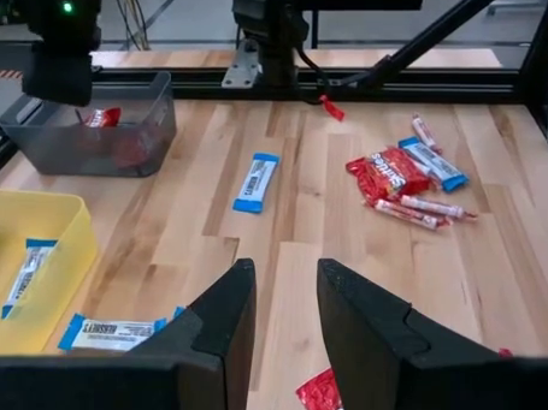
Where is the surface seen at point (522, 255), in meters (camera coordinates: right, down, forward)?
(0.240, 0.049, 0.390)

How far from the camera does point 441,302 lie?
0.357 meters

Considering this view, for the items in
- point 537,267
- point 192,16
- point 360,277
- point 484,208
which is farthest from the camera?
point 192,16

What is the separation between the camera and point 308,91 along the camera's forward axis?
602 mm

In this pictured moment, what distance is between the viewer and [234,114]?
1.933ft

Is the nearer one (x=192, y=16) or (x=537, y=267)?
(x=537, y=267)

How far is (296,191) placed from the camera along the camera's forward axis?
0.465 m

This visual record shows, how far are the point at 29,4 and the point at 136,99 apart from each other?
0.726 feet

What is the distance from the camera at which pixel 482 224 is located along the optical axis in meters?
0.421

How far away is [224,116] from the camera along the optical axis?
0.588m

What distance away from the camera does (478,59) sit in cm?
66.4

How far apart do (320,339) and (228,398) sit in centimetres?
28.9

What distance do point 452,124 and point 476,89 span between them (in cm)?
7.8

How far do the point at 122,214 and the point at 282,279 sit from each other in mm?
209

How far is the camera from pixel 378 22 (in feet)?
8.195

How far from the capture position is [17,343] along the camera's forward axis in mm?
299

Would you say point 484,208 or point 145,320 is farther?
point 484,208

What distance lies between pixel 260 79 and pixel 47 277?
424 millimetres

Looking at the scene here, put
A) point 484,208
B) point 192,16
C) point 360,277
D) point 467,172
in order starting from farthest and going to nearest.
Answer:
1. point 192,16
2. point 467,172
3. point 484,208
4. point 360,277

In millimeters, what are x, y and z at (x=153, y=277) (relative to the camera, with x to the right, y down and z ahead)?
(-122, 73, 385)

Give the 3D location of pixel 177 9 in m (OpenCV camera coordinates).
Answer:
(-0.829, -1.679, 3.281)

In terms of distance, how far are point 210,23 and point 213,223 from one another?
9.742 feet

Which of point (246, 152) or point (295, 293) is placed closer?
point (295, 293)
